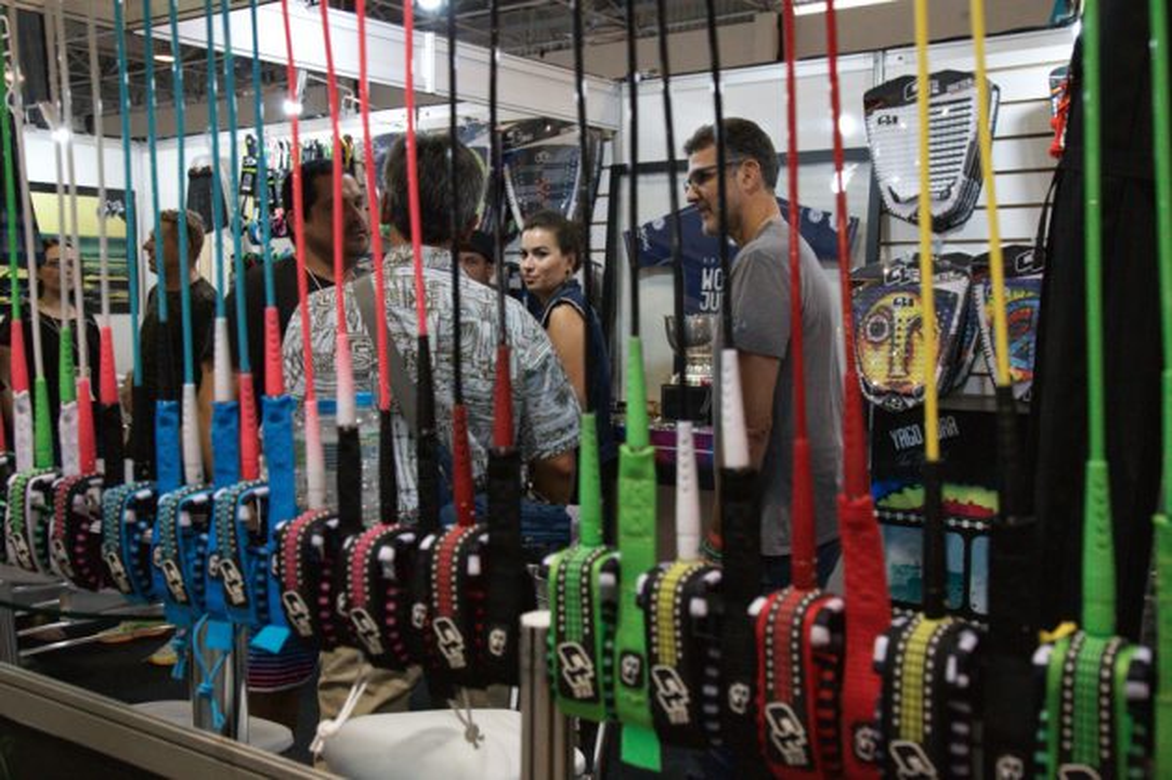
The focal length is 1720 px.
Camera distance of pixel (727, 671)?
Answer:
~1.97 m
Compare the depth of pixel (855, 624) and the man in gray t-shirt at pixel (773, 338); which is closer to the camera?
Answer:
pixel (855, 624)
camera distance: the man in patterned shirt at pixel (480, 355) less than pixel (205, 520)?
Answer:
no
